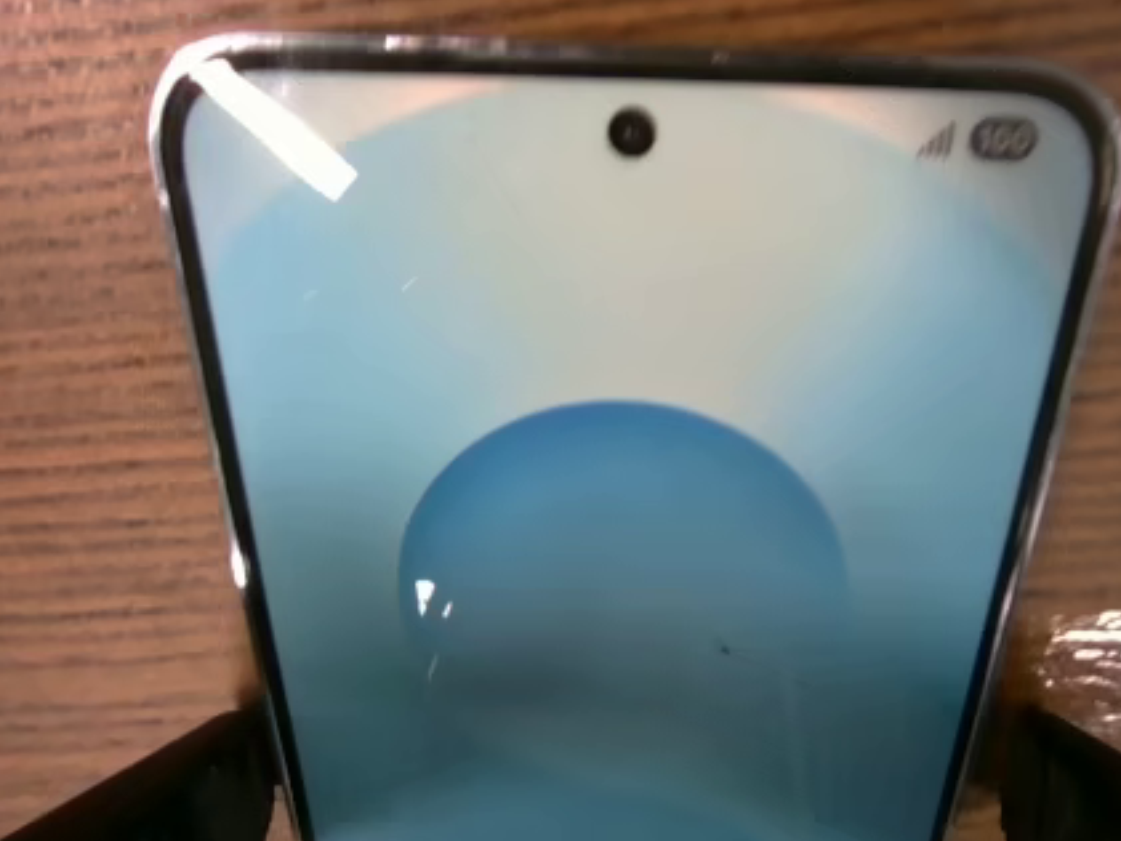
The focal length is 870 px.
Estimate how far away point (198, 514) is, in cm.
8.7
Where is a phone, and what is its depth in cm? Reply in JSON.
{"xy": [640, 302], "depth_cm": 7.4}
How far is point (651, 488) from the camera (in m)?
0.08
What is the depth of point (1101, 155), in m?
0.07
